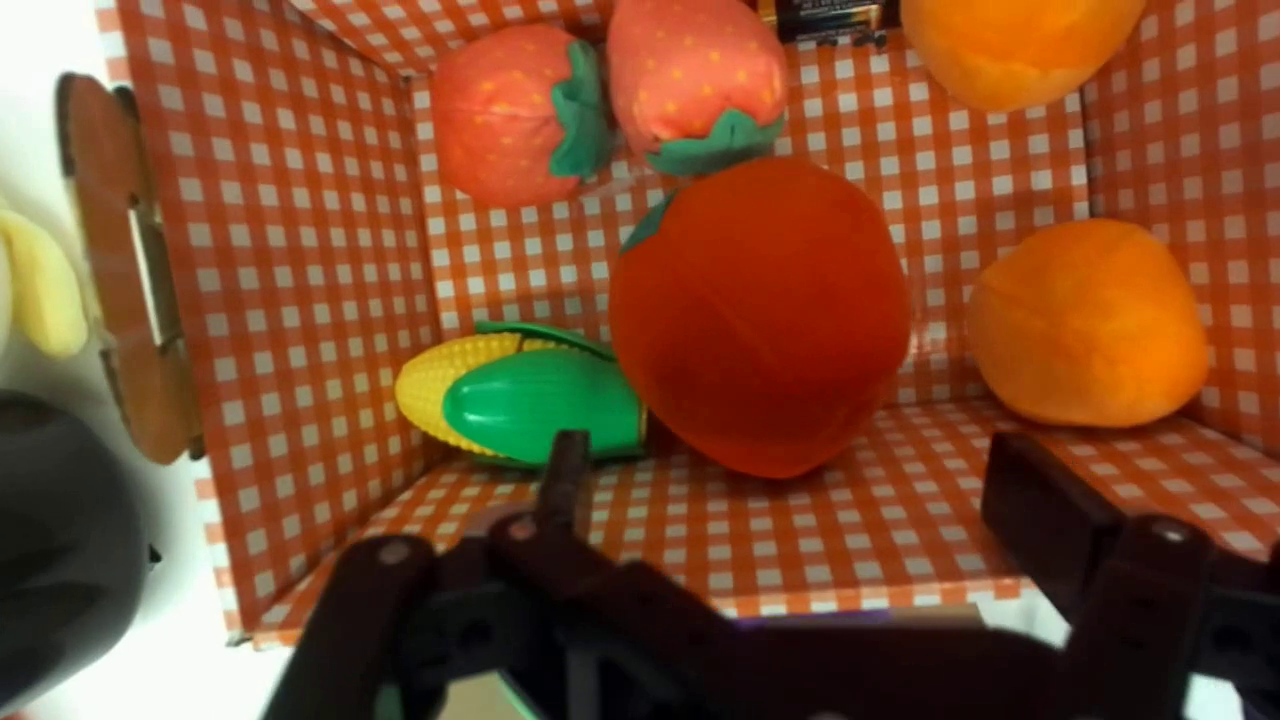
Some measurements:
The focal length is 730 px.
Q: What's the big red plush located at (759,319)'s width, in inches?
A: roughly 2.7in
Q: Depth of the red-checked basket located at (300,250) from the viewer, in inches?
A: roughly 7.7in
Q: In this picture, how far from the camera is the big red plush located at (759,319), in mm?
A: roughly 172mm
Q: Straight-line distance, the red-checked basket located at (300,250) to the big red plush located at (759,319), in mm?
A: roughly 122mm
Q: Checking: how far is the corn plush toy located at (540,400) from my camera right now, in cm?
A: roughly 20.9cm
